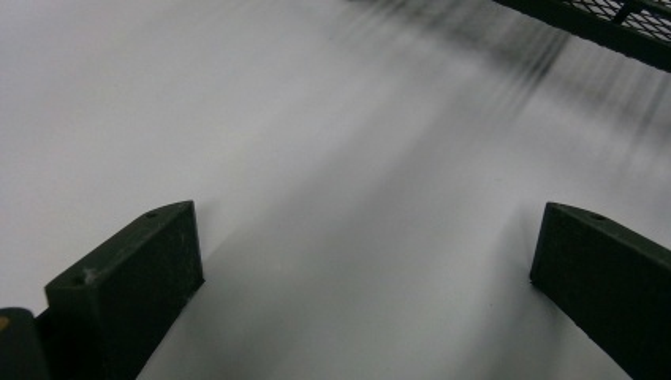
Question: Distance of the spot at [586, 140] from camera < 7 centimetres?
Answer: no

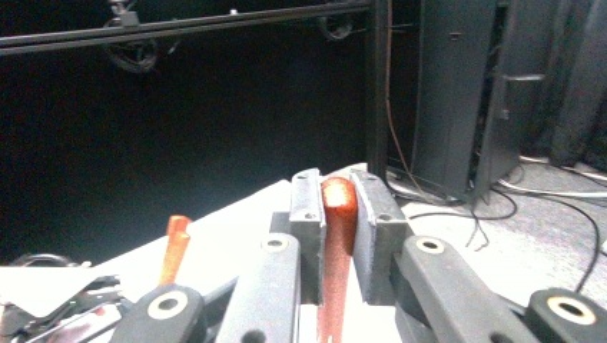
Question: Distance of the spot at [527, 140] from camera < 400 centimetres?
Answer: yes

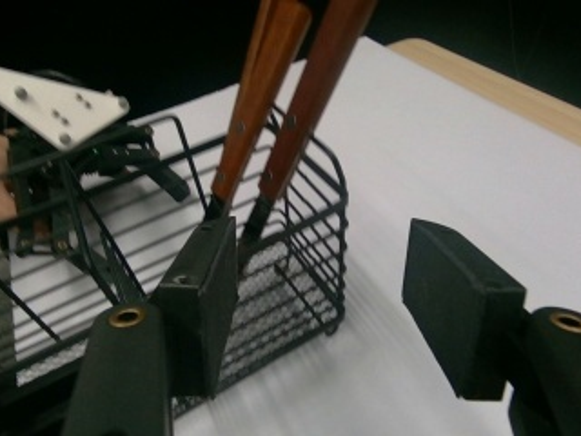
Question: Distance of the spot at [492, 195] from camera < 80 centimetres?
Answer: yes

